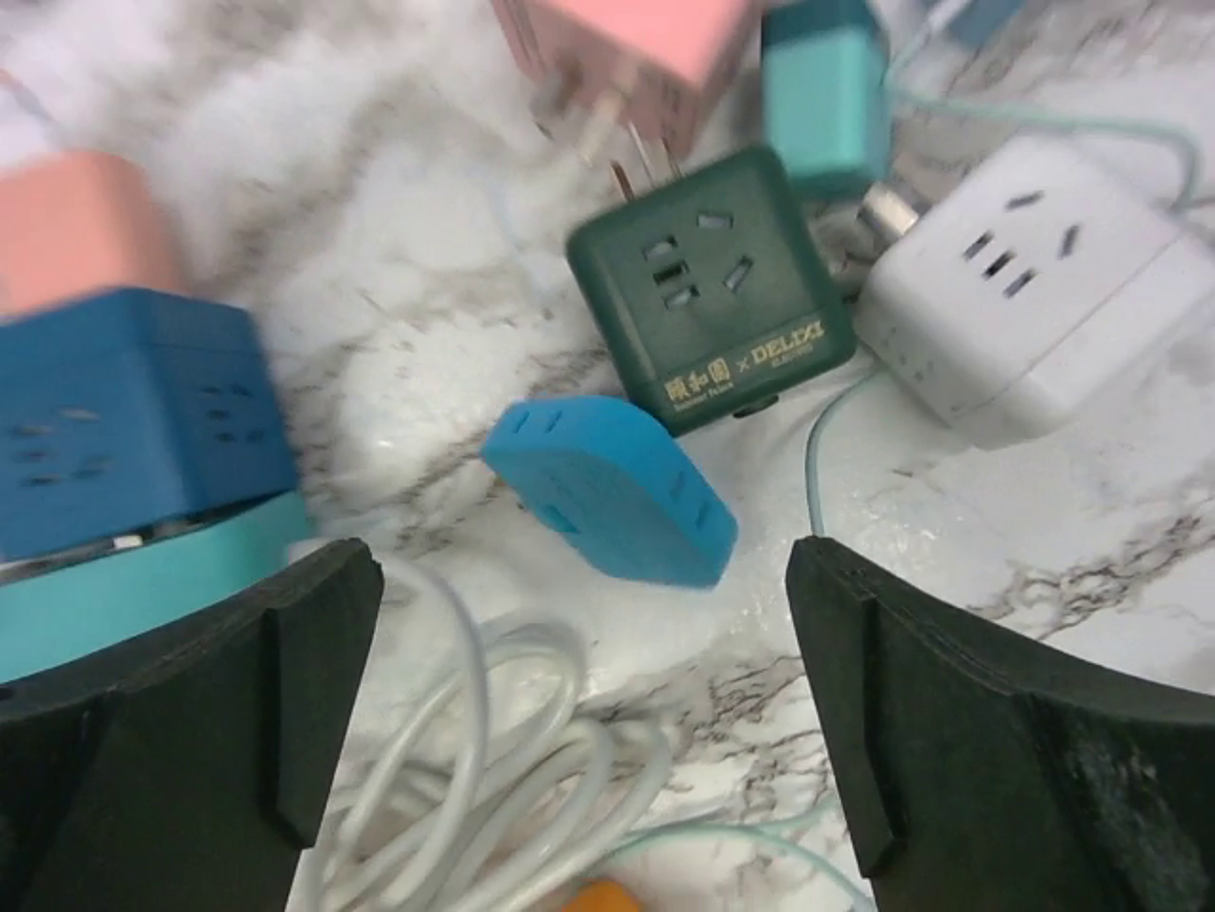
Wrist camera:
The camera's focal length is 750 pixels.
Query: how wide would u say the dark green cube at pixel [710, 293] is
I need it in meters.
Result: 0.053 m
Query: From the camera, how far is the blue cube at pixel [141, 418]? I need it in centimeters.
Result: 18.3 cm
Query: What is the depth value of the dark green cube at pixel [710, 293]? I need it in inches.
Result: 6.9 in
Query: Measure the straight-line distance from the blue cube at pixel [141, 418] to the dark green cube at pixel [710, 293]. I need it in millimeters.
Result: 143 mm
